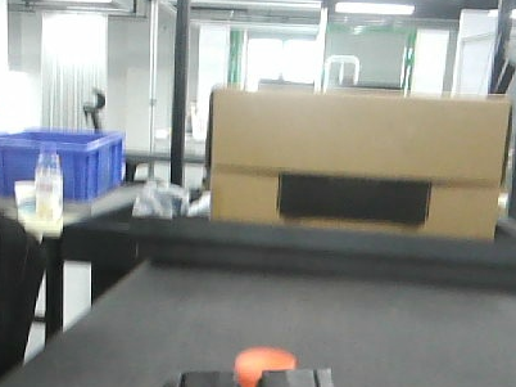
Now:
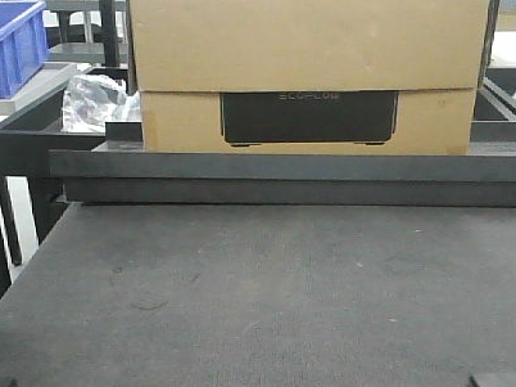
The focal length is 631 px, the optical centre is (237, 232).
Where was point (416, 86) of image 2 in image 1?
[446, 176]
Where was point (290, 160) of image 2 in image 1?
[335, 234]
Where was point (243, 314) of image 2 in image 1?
[288, 332]
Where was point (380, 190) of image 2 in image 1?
[414, 268]
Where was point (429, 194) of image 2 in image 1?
[458, 275]
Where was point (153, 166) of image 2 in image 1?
[216, 232]
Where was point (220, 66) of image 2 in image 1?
[281, 152]
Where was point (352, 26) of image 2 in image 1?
[393, 127]
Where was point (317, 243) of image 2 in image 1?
[356, 298]
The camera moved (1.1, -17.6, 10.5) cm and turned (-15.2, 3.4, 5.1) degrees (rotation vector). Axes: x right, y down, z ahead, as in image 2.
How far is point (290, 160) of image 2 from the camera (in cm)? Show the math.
In image 1: (335, 234)
Lens distortion: small
With the camera's turn undone = (335, 234) rotated by (15.2, -3.4, -5.1) degrees = (292, 56)
Parallax in y = 56 - 160 = -104 px
Pixels from centre = 56 - 232 = -176 px
Depth = (focal length * move down - pixels from centre * move ahead) / parallax = (631 * (-17.6) - (-176) * 10.5) / (-104) = (-11105.6 - (-1848)) / (-104) = -9257.6 / (-104) = 89.0 cm
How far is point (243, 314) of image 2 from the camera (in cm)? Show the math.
In image 1: (288, 332)
Lens distortion: small
With the camera's turn undone = (288, 332) rotated by (15.2, -3.4, -5.1) degrees = (251, 160)
Parallax in y = 160 - 314 = -154 px
Pixels from centre = 160 - 232 = -72 px
Depth = (focal length * move down - pixels from centre * move ahead) / parallax = (631 * (-17.6) - (-72) * 10.5) / (-154) = (-11105.6 - (-756)) / (-154) = -10349.6 / (-154) = 67.2 cm
